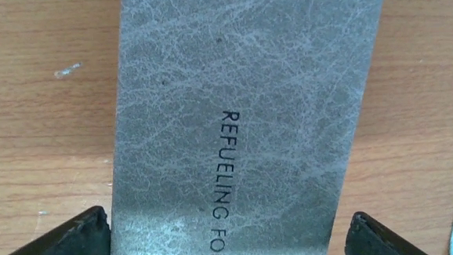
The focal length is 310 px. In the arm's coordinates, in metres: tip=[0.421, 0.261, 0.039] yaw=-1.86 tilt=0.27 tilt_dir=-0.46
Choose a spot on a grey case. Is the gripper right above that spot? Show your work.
Grey case: pixel (249, 27)
Going straight down, the gripper lands at: (230, 221)
Gap right in the picture: about 0.005 m
Gap up in the picture: about 0.057 m
Picture right, in the arm's axes = (cos(yaw), sin(yaw)) = (cos(-1.86), sin(-1.86)) = (-0.285, -0.958)
Picture up, in the arm's axes = (-sin(yaw), cos(yaw)) = (0.958, -0.285)
Move = gap right * picture right + gap up * picture up = 0.005 * (-0.285, -0.958) + 0.057 * (0.958, -0.285) = (0.053, -0.021) m
Target = tip + move = (0.421, 0.261) + (0.053, -0.021) = (0.474, 0.240) m
Distance to move = sqrt(0.053^2 + (-0.021)^2) = 0.057 m
Lined up (within 0.02 m)? 0.057 >= 0.02, so no
